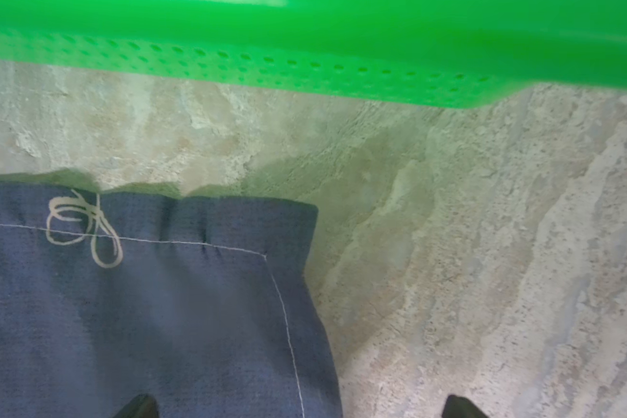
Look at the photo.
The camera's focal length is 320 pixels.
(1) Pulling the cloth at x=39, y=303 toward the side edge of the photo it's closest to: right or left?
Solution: left
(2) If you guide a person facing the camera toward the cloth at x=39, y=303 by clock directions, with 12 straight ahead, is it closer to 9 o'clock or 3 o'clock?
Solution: 3 o'clock
